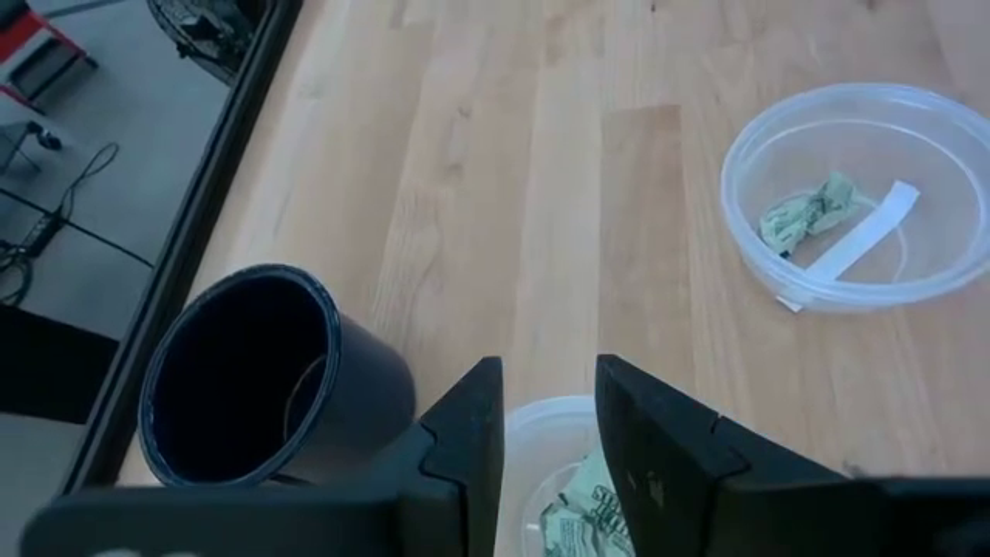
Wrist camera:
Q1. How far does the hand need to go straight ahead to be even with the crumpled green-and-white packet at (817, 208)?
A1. 15.0 cm.

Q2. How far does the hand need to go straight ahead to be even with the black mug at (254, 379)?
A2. 14.2 cm.

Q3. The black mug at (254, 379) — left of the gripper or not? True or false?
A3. True.

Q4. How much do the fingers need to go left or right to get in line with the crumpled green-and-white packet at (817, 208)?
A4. Right 14.8 cm.

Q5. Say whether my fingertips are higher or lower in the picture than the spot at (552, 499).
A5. Higher.

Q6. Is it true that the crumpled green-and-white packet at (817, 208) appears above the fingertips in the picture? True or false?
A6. True.

